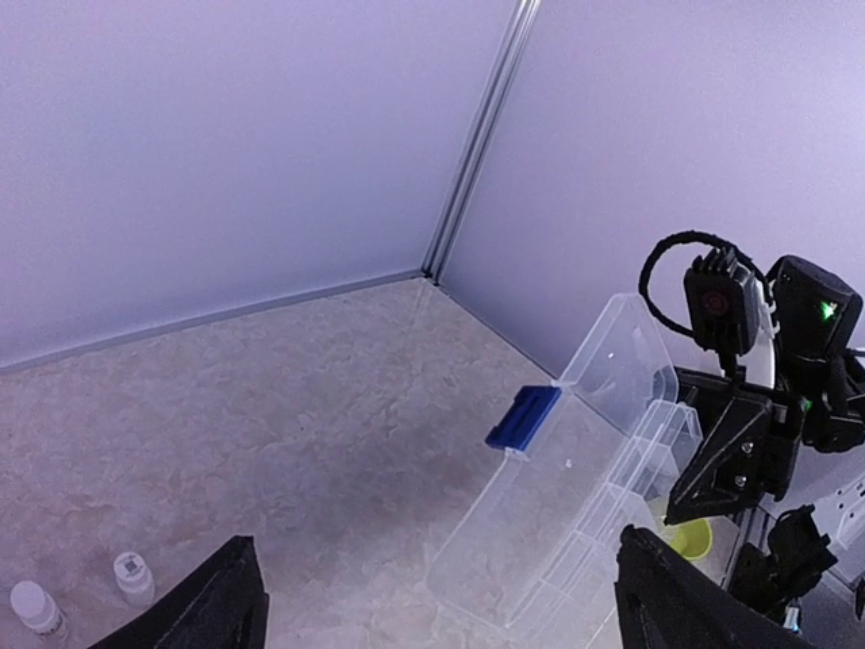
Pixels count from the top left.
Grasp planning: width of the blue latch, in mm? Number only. 11
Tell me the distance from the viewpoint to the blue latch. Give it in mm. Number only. 152
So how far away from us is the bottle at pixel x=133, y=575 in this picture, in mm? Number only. 265
